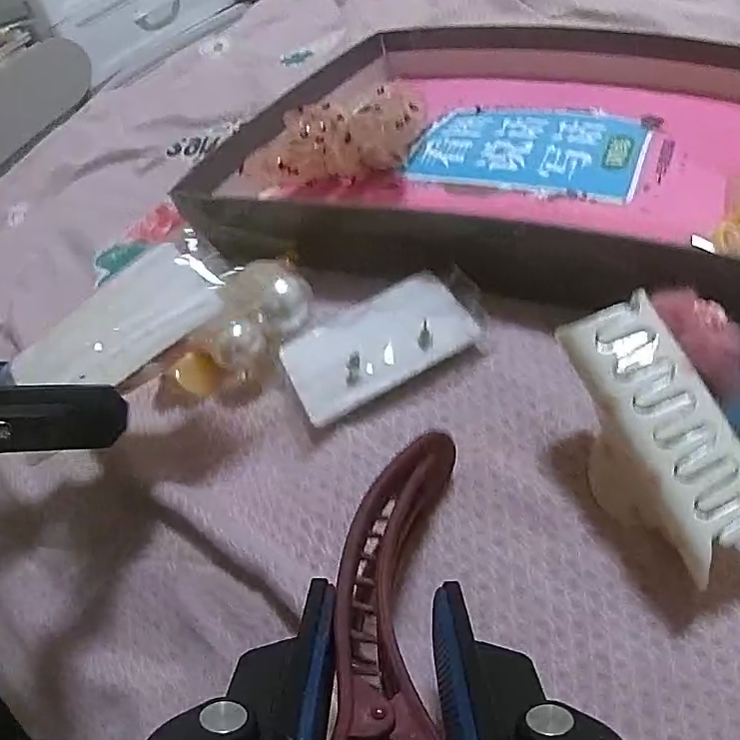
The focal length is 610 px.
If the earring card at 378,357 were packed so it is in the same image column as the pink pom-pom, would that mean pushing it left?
no
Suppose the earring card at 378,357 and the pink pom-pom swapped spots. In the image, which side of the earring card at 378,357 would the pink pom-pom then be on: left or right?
left
